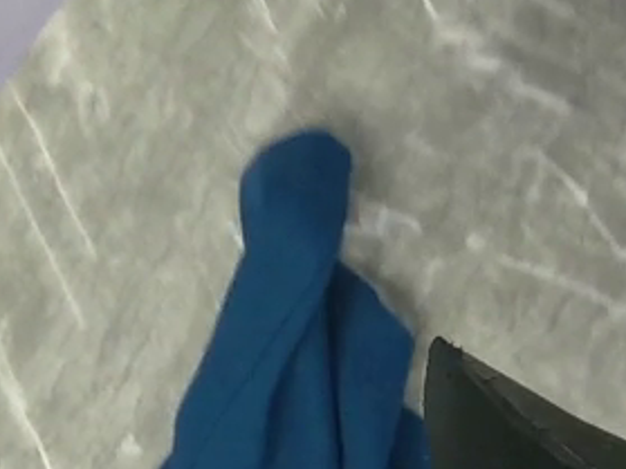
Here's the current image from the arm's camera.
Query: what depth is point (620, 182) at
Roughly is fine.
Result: 266 mm
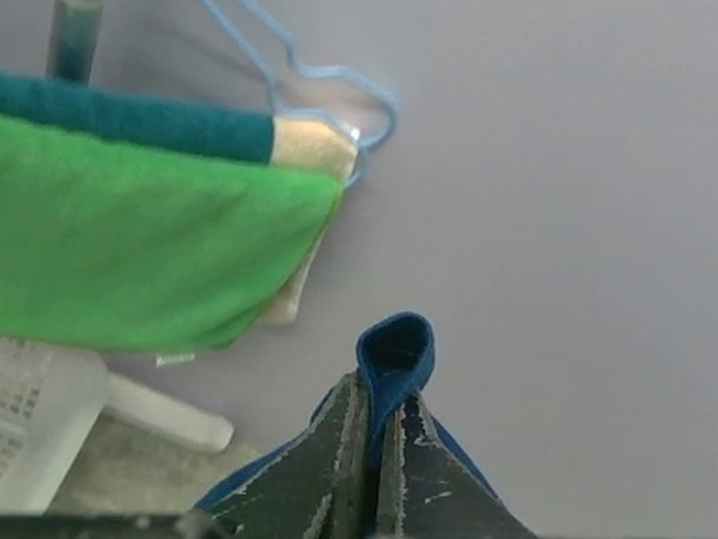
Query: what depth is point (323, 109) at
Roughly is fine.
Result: 434 mm
